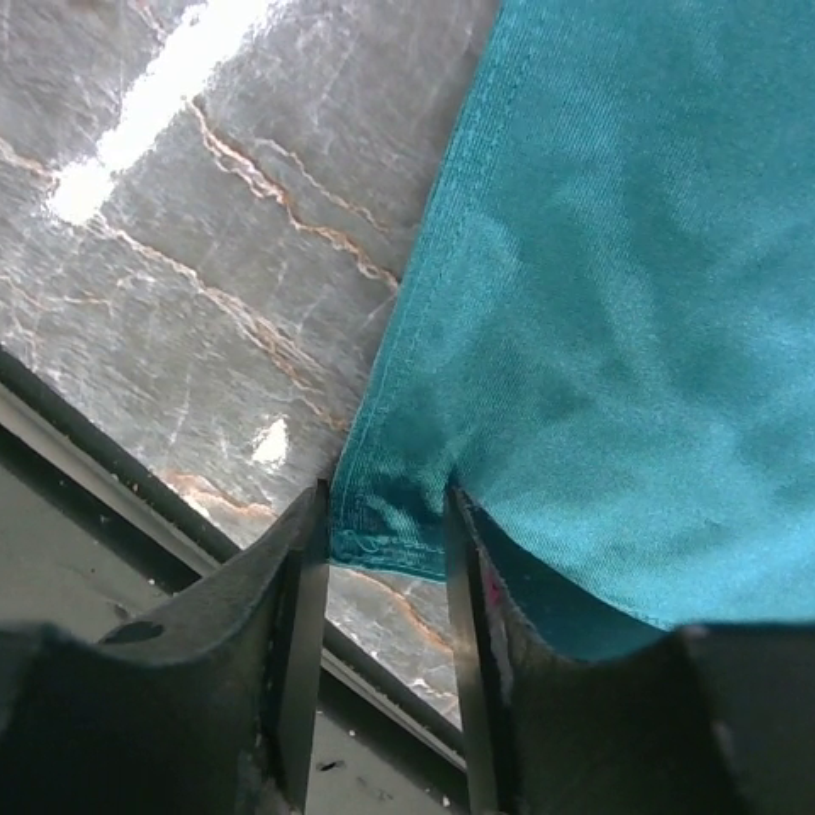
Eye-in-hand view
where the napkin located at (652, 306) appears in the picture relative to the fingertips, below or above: Above.
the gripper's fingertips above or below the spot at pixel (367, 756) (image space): Above.
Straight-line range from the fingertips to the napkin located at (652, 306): 0.069 meters.
